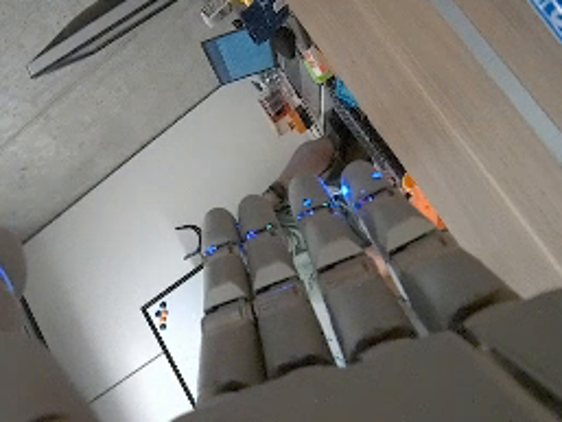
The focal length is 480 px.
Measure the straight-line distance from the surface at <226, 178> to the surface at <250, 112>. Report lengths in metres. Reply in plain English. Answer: Somewhere around 0.31 m.
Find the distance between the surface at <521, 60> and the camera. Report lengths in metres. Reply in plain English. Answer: 0.27 m or so.
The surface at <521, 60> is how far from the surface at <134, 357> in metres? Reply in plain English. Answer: That's roughly 2.27 m.
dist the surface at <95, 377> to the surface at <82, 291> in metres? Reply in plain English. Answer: Best guess: 0.40 m.
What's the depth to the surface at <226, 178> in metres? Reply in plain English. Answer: Around 2.35 m.
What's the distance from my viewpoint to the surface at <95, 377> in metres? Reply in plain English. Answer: Its depth is about 2.24 m.
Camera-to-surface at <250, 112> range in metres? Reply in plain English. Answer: Roughly 2.37 m.
